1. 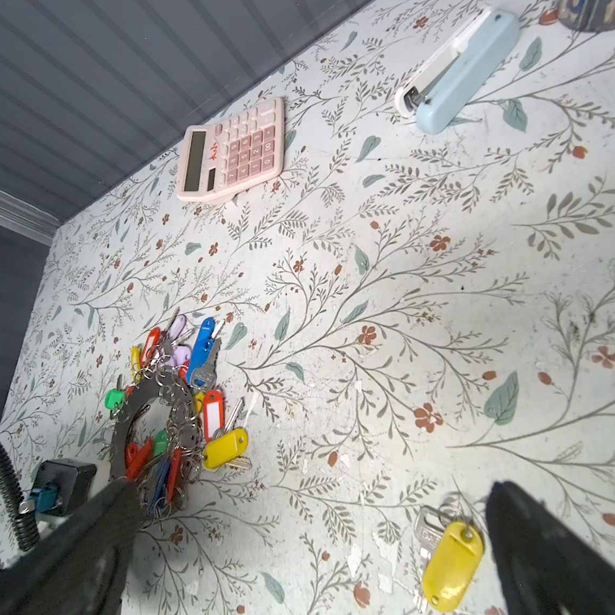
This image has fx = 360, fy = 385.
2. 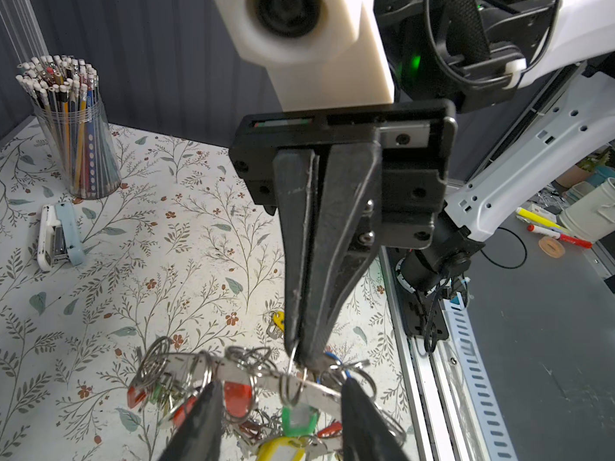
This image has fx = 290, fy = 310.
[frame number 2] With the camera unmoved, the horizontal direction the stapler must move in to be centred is right.
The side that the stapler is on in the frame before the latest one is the right.
